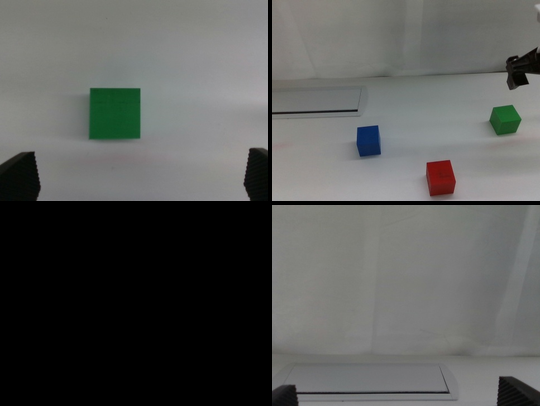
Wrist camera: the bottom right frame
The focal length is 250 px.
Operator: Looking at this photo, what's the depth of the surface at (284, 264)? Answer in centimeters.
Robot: About 49.4cm.
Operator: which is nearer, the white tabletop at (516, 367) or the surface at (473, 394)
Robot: The surface at (473, 394).
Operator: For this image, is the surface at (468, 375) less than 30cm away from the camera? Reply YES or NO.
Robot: NO.
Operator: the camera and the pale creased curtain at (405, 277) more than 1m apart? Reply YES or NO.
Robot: NO.
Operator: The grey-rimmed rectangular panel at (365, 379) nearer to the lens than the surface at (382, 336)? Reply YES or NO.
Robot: YES.
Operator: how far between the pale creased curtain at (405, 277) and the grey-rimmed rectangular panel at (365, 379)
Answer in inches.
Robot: About 8.4in.
